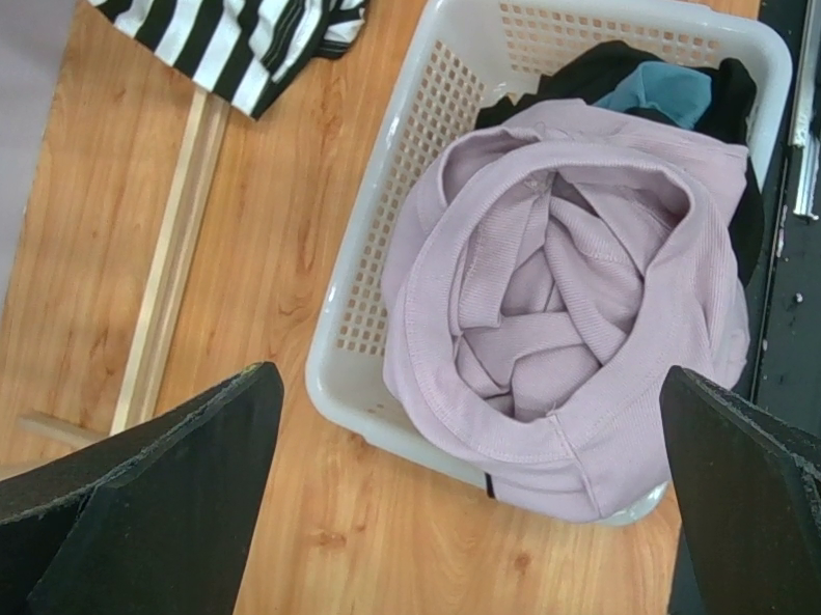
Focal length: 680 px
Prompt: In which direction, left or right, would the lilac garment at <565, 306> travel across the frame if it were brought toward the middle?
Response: Left.

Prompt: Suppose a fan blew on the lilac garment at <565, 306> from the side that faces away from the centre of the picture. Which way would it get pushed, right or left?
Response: Left.

